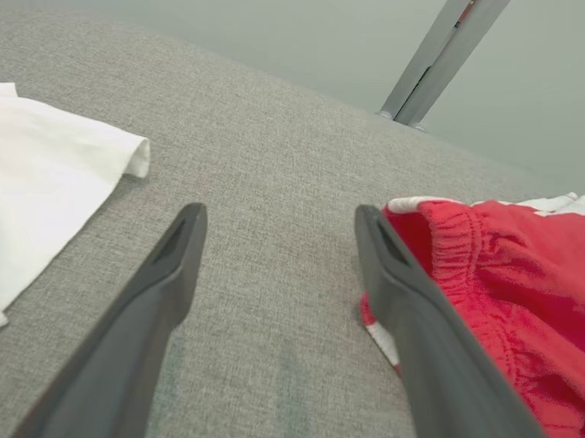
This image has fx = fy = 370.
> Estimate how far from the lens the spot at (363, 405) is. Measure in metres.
I'd estimate 0.154 metres.
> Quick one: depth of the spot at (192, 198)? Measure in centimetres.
I'd estimate 18.9 centimetres.
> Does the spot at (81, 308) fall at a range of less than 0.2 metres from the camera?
yep
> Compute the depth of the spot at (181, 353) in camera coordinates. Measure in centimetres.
Roughly 14.1 centimetres.
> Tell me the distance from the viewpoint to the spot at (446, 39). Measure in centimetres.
Close to 55.1 centimetres.
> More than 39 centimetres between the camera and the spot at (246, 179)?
nope
